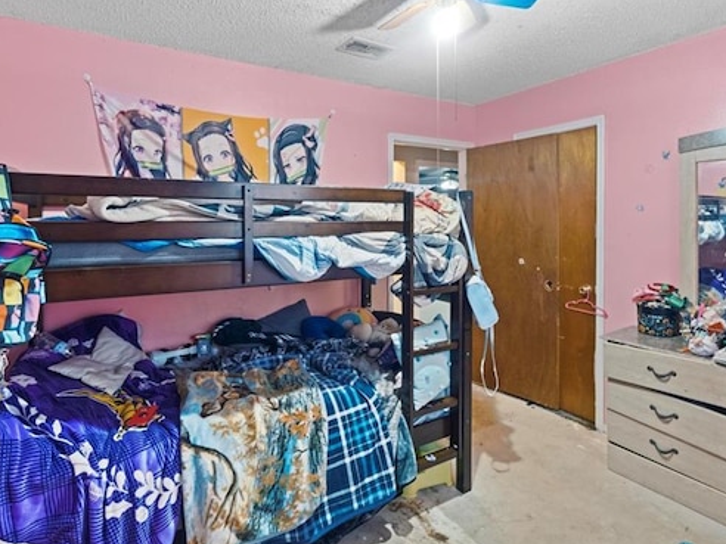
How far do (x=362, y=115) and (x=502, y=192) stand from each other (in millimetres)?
1214

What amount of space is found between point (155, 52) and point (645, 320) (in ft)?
10.2

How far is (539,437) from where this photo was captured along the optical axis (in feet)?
9.78

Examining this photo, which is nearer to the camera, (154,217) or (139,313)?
(154,217)

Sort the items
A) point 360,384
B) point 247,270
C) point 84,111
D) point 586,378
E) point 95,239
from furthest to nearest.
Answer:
point 586,378 > point 84,111 > point 360,384 > point 247,270 > point 95,239

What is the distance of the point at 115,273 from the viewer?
4.69 ft

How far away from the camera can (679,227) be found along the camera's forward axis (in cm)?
267

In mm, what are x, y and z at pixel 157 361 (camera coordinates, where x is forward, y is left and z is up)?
(2439, 1086, -473)

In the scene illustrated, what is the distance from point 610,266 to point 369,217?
5.81 ft

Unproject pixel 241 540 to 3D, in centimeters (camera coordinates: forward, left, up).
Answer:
(160, 42, -92)

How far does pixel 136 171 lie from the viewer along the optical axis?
251 cm

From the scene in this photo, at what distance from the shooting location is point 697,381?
2224 mm

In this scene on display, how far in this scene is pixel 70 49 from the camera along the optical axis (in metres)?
2.33

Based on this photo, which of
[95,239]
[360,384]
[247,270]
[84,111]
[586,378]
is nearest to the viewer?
[95,239]

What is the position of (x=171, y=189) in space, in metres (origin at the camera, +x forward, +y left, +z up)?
(1.50, 0.62, 0.27)

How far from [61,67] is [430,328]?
229cm

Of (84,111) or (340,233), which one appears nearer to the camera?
(340,233)

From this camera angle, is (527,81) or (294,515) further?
(527,81)

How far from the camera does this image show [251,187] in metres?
1.61

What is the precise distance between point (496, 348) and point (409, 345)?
1.79 metres

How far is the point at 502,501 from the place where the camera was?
2310mm

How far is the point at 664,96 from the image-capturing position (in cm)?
269

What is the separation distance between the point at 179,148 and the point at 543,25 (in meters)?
2.05
